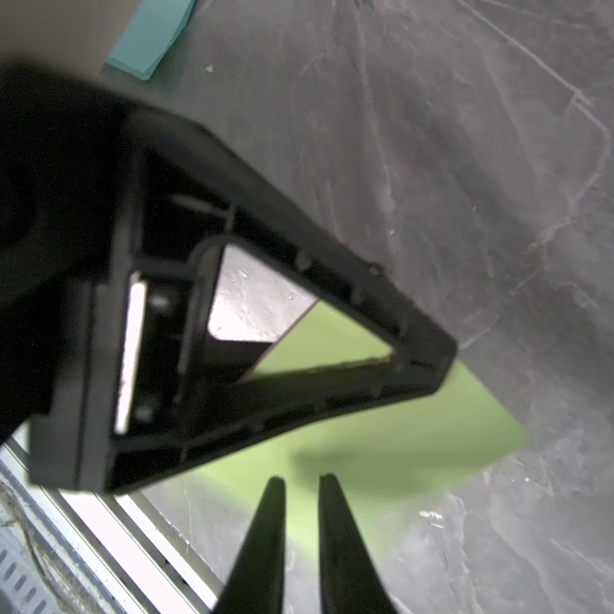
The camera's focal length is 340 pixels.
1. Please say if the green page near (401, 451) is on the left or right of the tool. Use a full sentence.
With the gripper as reference, the green page near (401, 451) sits to the right.
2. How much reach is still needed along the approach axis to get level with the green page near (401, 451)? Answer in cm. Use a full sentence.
The forward distance from the fingertips along the tool axis to the green page near (401, 451) is 0.6 cm.
